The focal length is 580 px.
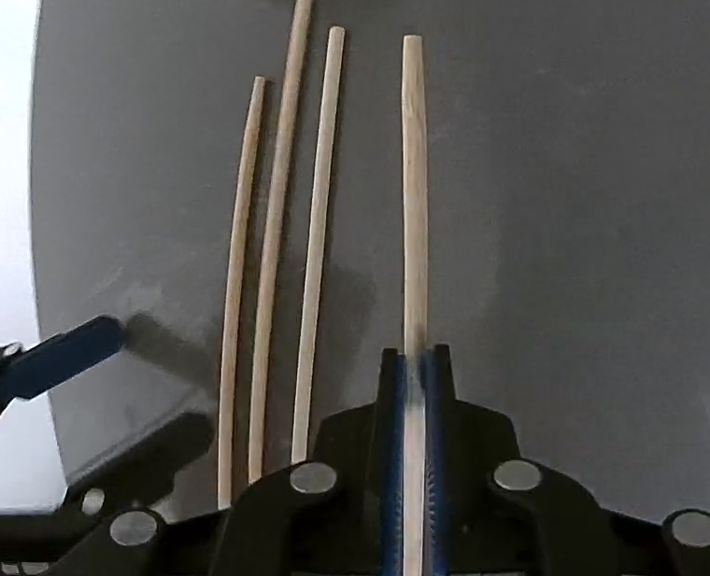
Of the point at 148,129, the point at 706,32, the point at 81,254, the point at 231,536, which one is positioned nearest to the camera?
the point at 231,536

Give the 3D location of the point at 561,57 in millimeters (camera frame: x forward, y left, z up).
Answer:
(147, -59, 65)

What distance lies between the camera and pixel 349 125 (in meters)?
0.18

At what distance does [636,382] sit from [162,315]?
17.8 cm

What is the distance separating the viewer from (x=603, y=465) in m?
0.15

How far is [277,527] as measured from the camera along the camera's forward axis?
0.240 feet

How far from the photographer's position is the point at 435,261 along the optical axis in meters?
0.17

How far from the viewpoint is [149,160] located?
0.23 metres

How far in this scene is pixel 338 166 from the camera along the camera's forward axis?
0.600ft

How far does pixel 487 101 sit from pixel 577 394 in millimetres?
90

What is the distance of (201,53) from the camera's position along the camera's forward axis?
208 millimetres

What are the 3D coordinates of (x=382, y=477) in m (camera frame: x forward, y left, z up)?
(0.086, -0.004, -0.030)

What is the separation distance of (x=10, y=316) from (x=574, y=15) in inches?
57.51

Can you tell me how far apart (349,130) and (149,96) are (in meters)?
0.10

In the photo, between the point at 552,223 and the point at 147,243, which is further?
the point at 147,243

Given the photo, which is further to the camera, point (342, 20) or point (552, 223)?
point (342, 20)

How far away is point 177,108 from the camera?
0.21 meters

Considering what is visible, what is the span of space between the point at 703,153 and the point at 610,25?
4.5cm

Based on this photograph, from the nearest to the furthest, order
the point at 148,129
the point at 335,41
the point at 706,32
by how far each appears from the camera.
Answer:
the point at 706,32 < the point at 335,41 < the point at 148,129

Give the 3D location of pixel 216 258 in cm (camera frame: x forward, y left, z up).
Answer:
(21.1, 5.2, 1.0)

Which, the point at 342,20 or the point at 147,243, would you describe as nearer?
the point at 342,20

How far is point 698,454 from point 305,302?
5.20 inches

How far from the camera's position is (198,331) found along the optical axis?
21.8 centimetres
